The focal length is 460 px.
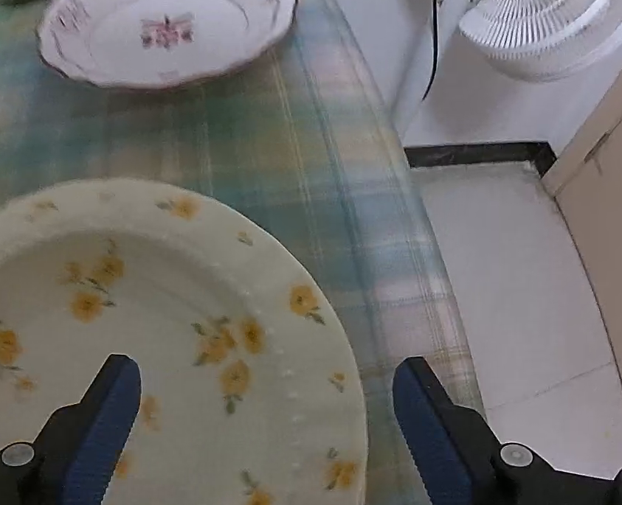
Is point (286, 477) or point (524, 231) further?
point (524, 231)

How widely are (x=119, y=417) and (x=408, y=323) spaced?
150 mm

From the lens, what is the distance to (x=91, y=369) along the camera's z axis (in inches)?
6.79

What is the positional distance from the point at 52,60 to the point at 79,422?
0.237 metres

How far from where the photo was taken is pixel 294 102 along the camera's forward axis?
0.266 metres

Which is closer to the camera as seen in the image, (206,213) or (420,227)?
(206,213)

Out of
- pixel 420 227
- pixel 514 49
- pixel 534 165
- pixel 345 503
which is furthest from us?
pixel 534 165

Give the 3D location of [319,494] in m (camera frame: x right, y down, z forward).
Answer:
(0.004, 0.082, 0.139)

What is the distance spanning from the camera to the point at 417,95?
654 millimetres

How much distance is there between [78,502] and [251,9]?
1.027ft

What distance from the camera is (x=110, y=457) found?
0.283 ft

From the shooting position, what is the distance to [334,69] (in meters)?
0.285

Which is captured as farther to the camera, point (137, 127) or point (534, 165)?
point (534, 165)

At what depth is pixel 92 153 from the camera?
0.776 feet

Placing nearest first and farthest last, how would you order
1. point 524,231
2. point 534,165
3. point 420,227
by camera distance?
point 420,227 < point 524,231 < point 534,165

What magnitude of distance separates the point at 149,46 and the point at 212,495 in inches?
10.79

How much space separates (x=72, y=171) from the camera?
0.230 meters

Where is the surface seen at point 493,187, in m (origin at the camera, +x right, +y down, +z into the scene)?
(0.506, -0.176, 1.179)

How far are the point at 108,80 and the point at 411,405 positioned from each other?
224 mm

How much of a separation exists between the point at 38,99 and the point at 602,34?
21.18 inches

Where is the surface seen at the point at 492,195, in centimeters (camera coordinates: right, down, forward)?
(49.7, -15.2, 116.6)

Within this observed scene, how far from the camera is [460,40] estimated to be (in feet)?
2.509

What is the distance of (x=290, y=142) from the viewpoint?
0.252 metres
